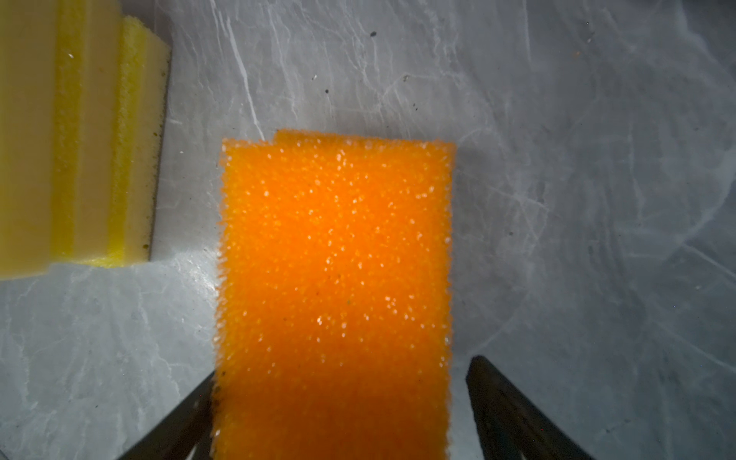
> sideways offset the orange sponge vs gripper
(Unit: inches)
left by 0.8 inches
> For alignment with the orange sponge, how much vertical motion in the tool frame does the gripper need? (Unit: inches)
up by 1.7 inches
